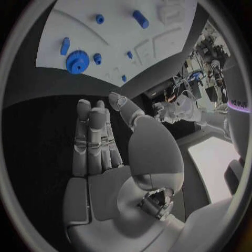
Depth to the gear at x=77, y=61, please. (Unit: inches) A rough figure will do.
It's roughly 5 inches from the lens.
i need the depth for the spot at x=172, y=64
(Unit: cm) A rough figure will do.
Maybe 33 centimeters.
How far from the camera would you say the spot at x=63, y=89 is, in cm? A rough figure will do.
About 19 centimeters.
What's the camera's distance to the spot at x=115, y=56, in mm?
Looks like 179 millimeters.
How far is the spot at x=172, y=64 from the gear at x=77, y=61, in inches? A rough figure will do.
Best guess: 20 inches.
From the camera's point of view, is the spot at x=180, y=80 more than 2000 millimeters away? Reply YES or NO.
NO
